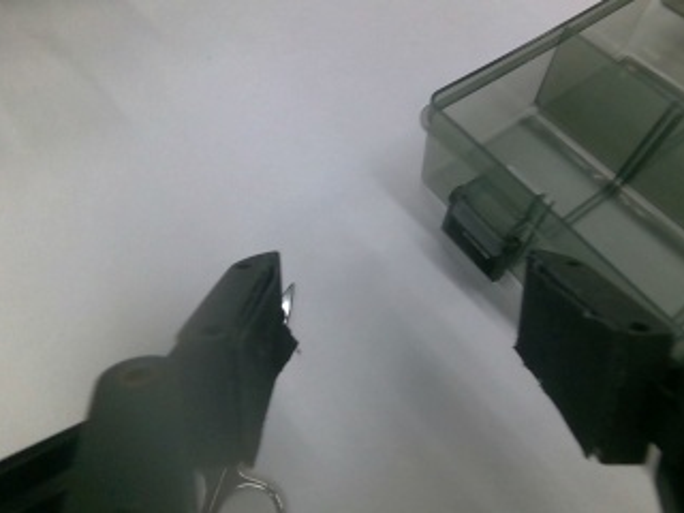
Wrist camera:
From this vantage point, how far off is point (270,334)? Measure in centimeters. 8.7cm
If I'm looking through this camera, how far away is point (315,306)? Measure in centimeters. 15.8cm
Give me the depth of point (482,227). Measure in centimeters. 14.1cm
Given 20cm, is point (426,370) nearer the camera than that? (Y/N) Y
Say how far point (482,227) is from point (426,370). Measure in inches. 1.9in
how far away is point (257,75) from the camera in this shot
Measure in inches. 8.3in
